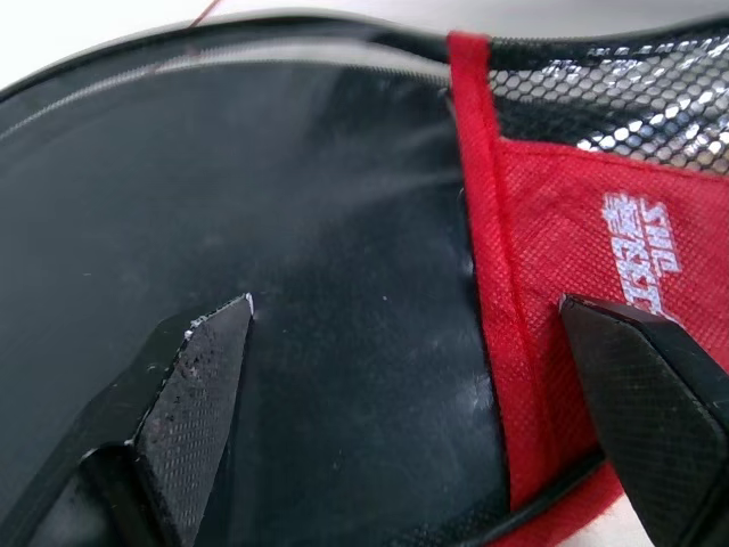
Q: From this vantage point, how far off is the surface at (432, 150) in inches?
A: 4.8
Q: Nearer to camera: the surface at (628, 364), or the surface at (640, 115)?
A: surface at (628, 364)
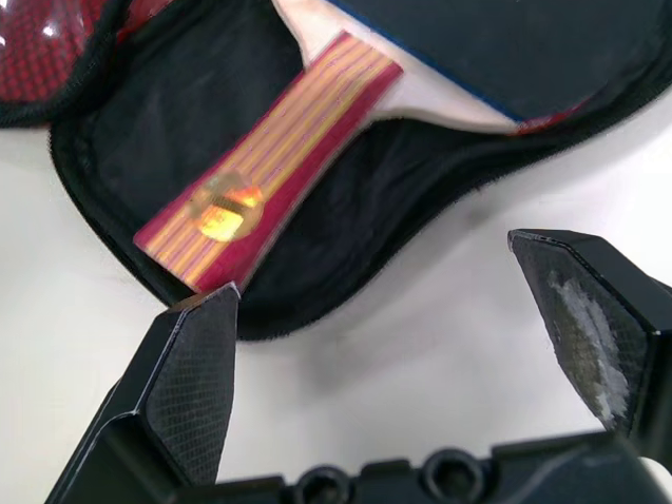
Q: From this vantage point, how far off is the surface at (162, 374) in inches?
A: 2.6
Q: Nearer to camera: the surface at (610, 312), or the surface at (456, 265)?
A: surface at (610, 312)
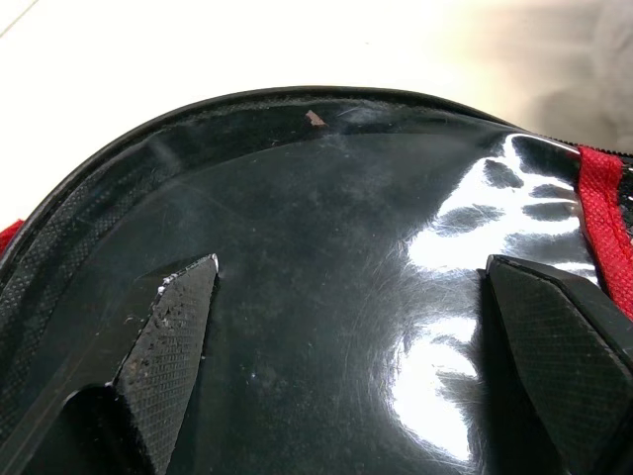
Q: From this vantage point, how far off is the surface at (580, 170) in inches?
A: 4.5
Q: Nearer to camera: the surface at (227, 152), or the surface at (508, 72)?
A: surface at (227, 152)
